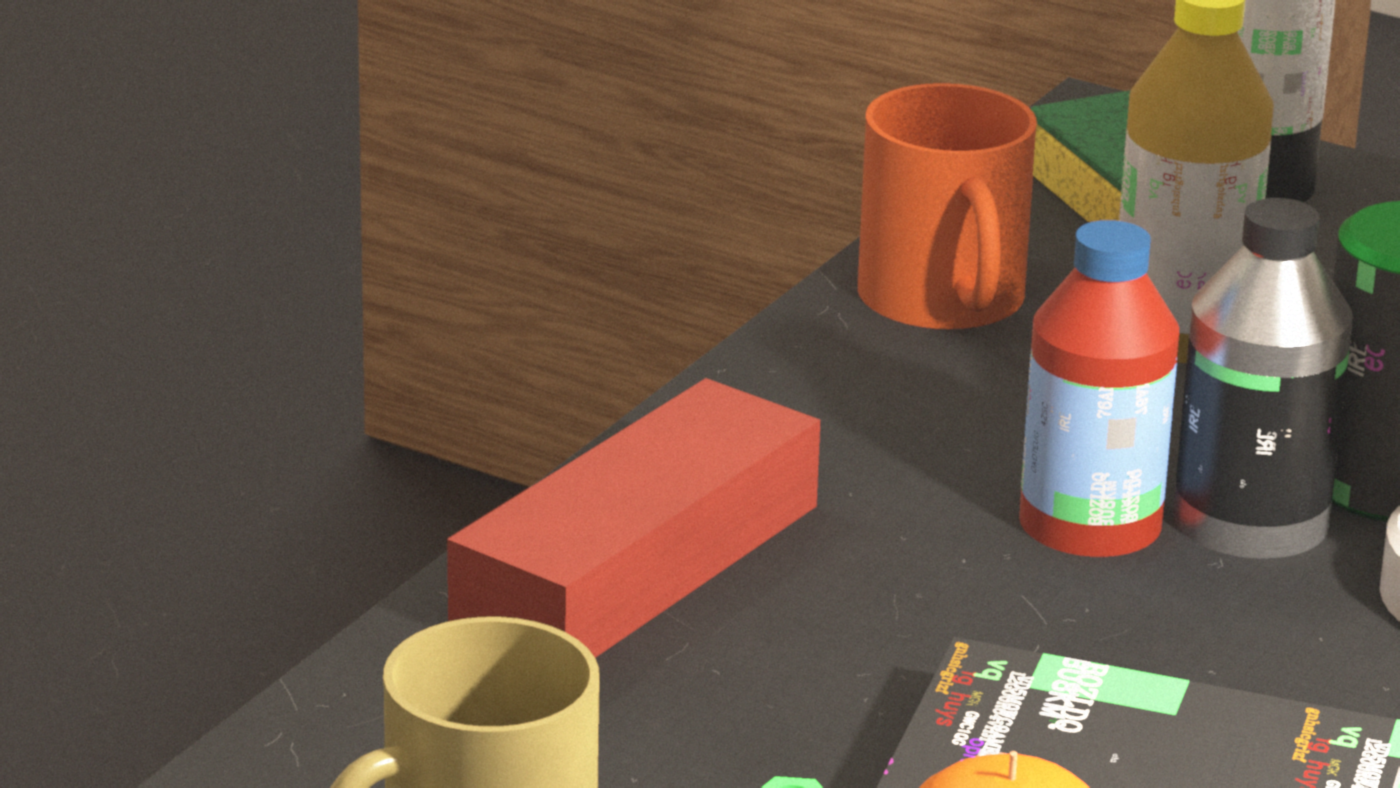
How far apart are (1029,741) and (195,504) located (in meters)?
1.847

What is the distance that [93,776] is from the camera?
2.933 m

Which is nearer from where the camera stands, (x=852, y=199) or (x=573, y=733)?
(x=573, y=733)

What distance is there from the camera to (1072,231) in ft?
6.419

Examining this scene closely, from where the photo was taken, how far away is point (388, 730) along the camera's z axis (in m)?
1.378

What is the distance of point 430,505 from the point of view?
3.290m

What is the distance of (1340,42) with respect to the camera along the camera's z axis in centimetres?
293.3

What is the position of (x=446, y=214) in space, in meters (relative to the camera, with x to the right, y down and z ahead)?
(-0.201, -0.143, 3.244)

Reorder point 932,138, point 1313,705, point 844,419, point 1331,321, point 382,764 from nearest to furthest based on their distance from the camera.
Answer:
1. point 382,764
2. point 1313,705
3. point 1331,321
4. point 844,419
5. point 932,138

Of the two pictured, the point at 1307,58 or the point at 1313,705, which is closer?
the point at 1313,705

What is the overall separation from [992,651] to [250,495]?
5.883 ft

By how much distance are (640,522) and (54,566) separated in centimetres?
164.7

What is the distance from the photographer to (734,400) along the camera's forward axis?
1709 mm

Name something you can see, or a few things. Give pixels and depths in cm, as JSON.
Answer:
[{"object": "mug", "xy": [946, 205], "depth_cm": 183.4}]

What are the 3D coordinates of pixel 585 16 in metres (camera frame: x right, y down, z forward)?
(-0.087, -0.286, 3.093)

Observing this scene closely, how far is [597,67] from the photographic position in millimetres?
3107

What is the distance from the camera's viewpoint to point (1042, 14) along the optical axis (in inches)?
113.54

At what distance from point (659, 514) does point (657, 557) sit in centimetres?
1.7
